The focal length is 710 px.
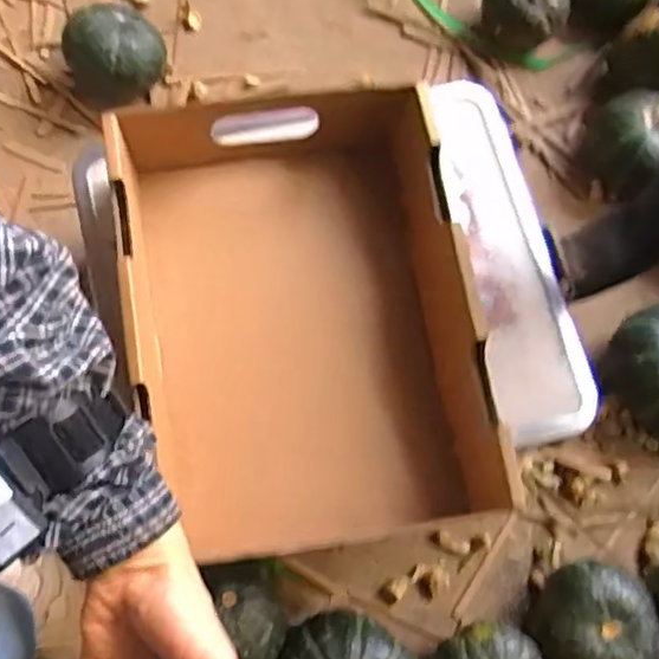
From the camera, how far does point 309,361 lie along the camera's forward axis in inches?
19.94

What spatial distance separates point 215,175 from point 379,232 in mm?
128

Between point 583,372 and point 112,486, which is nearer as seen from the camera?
point 112,486

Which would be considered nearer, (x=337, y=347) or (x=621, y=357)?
(x=337, y=347)

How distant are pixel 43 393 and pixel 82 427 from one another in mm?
29

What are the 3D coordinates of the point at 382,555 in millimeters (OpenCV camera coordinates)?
(41, 176, 535)

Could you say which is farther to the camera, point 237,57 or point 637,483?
point 237,57

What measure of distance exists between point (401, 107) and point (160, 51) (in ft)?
0.844

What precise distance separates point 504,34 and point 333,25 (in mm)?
161

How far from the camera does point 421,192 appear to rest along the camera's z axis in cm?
49.8

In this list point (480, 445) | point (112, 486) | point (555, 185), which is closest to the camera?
point (112, 486)

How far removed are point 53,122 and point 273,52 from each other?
0.707 ft

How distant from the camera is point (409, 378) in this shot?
499 millimetres

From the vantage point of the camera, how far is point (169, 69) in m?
0.672

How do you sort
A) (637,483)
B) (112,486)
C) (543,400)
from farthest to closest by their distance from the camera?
(637,483) > (543,400) > (112,486)

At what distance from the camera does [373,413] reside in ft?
1.617

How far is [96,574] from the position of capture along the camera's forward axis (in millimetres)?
323

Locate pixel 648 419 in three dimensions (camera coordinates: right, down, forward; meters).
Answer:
(0.252, 0.073, 0.568)

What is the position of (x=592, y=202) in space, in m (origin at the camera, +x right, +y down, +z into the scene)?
(0.233, -0.110, 0.662)

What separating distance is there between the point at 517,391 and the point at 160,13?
0.487m

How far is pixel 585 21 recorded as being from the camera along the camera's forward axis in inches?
28.20

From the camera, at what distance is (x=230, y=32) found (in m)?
0.704

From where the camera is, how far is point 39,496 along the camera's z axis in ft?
1.015
